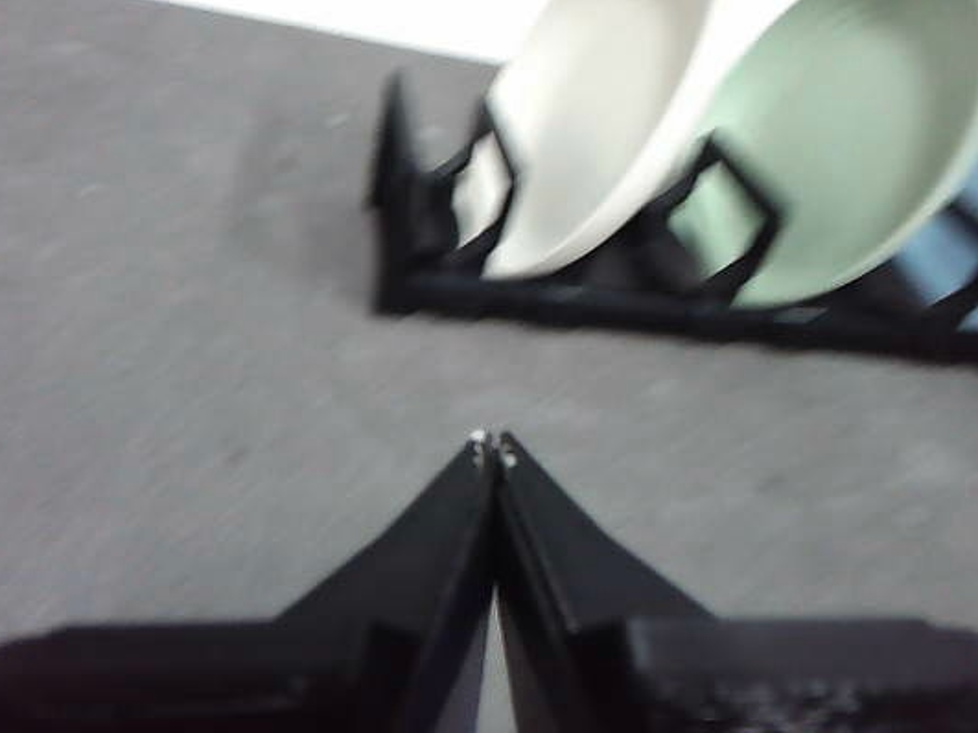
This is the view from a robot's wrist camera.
Question: how far forward must the claw go to be level with the green plate at (857, 126)
No need to be exact.
Answer: 34 cm

